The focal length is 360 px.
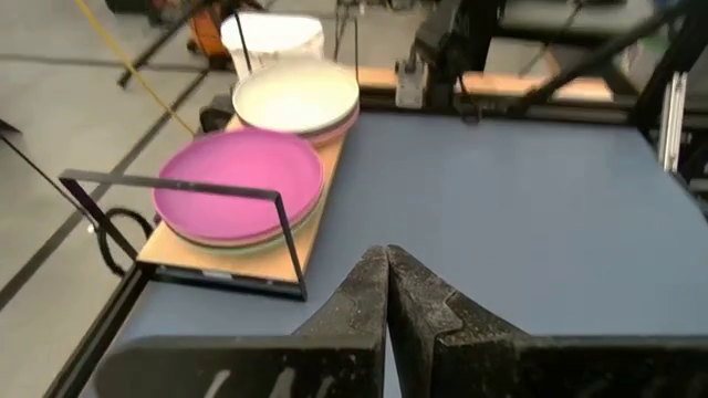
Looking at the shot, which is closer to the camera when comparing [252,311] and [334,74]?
[252,311]

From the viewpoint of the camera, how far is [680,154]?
0.669 metres

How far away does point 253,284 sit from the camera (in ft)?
1.423

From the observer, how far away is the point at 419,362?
7.1 centimetres

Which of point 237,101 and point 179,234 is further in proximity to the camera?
point 237,101

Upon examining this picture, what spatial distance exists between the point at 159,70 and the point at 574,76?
9.061ft

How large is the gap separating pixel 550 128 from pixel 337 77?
390 millimetres

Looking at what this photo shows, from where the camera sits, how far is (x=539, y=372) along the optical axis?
36mm

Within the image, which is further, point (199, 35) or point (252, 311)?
point (199, 35)

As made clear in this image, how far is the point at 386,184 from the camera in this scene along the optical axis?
0.551 m

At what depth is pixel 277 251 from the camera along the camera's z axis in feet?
1.340

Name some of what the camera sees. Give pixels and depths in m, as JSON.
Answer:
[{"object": "purple plate", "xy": [246, 161], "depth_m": 0.475}, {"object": "pale plate", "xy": [293, 101], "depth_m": 0.550}]

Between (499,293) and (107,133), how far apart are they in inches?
92.91

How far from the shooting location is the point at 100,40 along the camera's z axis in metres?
2.920

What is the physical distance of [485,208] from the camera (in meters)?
0.512

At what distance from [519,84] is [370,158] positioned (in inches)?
14.97

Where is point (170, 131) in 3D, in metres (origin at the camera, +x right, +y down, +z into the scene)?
(-1.083, -0.417, 2.073)

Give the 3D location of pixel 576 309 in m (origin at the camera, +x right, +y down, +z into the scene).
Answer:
(0.248, 0.120, 0.401)
